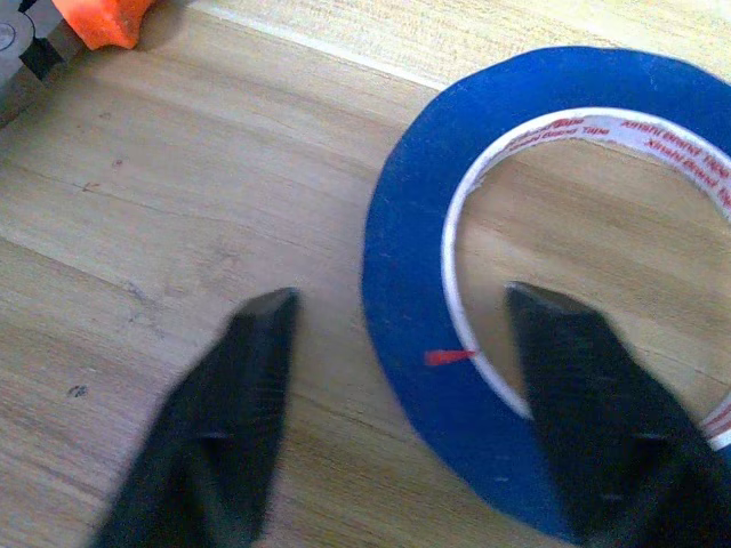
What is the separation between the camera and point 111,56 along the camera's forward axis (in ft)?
0.414

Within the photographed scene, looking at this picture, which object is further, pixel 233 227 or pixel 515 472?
pixel 233 227

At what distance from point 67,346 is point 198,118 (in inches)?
2.61

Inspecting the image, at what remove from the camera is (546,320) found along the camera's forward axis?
8.2cm

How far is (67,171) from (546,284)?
0.125m

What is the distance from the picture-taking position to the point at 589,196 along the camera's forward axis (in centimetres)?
11.8

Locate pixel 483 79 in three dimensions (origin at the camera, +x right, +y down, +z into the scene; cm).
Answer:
(3.2, -5.1, 11.8)

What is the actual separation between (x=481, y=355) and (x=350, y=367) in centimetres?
2.9

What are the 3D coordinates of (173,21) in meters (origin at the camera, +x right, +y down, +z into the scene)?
(-0.055, -0.074, 0.131)

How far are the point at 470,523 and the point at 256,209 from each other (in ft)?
0.282

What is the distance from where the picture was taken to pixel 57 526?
0.092 m

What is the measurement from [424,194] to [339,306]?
3.3 centimetres

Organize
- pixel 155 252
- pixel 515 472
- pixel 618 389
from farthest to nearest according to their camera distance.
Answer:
pixel 155 252, pixel 515 472, pixel 618 389

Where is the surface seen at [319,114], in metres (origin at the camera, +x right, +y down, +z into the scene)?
(-0.011, -0.044, 0.124)

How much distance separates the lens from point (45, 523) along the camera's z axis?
0.092 m

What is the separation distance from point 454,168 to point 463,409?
56 mm

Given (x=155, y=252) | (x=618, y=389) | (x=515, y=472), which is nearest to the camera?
(x=618, y=389)

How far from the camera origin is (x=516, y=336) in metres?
0.092

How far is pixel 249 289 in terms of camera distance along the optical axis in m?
0.109

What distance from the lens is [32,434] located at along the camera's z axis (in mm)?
96

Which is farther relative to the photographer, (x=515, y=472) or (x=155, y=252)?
(x=155, y=252)

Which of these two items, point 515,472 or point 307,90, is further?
point 307,90

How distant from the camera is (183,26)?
13.0 centimetres
